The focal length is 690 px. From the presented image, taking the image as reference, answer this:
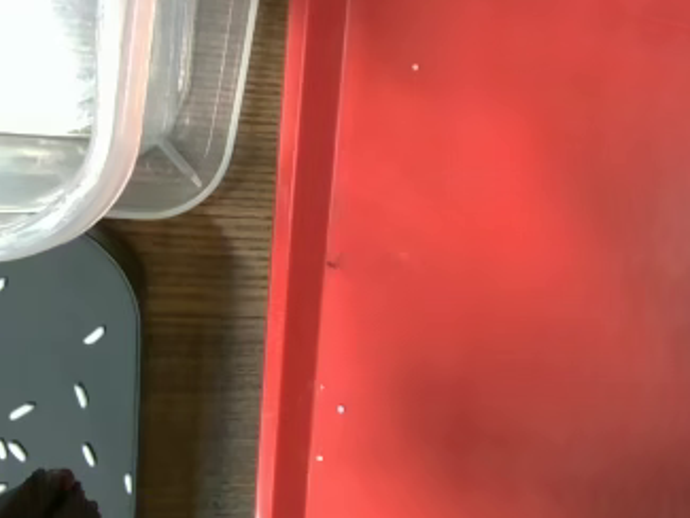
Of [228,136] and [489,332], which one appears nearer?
[228,136]

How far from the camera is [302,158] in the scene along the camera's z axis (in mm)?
192

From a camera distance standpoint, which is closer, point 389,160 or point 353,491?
point 389,160

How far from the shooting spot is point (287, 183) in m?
0.191

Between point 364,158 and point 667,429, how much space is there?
5.39 inches

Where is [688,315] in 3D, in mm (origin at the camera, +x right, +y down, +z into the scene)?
(112, 18, 213)

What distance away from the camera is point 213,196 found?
0.650 ft

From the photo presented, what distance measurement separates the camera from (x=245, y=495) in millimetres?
219

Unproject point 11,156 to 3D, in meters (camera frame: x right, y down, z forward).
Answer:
(-0.087, -0.027, 0.192)

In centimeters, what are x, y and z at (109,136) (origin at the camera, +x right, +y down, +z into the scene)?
(-3.0, -1.6, 9.4)

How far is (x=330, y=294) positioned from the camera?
20.6cm

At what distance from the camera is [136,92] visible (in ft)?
0.306

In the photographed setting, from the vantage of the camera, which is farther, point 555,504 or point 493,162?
point 555,504

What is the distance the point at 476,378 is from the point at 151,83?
5.00 inches

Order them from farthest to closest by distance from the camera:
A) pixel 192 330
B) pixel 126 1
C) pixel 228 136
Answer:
pixel 192 330
pixel 228 136
pixel 126 1

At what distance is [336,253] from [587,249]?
7.7cm

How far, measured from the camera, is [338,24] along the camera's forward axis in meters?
0.189

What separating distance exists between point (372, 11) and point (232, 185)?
0.203ft

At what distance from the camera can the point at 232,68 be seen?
0.607 ft

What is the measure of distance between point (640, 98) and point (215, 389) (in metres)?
0.154

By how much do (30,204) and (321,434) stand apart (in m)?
0.104

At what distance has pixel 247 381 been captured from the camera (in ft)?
0.693

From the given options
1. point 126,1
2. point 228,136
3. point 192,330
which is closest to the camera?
point 126,1
